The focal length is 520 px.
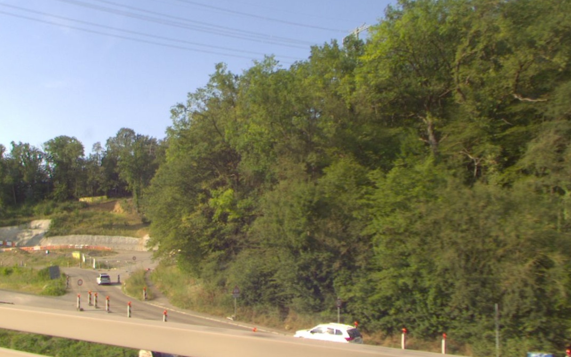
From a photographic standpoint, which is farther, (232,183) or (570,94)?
(232,183)

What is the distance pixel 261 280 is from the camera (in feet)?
145

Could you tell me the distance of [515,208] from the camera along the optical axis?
31.4 metres

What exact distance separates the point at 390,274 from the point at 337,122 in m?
19.4

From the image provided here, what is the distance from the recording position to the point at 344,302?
3930cm

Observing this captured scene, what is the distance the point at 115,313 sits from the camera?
4635cm

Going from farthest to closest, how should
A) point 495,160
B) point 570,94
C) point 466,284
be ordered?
point 495,160
point 570,94
point 466,284

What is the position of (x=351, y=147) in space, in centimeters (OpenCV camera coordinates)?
(606, -274, 5153)

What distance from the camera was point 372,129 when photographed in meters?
52.7

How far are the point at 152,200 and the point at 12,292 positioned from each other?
20.6 meters

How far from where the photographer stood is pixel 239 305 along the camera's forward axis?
151 ft

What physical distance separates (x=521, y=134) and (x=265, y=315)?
29591mm

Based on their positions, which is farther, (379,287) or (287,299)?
(287,299)

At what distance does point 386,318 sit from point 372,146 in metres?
16.2

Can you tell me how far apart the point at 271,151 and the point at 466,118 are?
18.1m

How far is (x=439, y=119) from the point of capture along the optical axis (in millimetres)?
54246

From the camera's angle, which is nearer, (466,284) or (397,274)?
(466,284)

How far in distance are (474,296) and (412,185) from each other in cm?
818

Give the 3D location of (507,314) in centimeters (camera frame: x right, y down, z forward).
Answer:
(1188, 712, 3012)

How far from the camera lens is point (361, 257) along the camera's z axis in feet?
120

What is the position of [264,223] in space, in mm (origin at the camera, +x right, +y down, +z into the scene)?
(-1925, 3858, 46819)

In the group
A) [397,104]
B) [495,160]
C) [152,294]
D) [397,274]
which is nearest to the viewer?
[397,274]

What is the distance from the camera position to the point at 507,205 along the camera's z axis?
31328mm
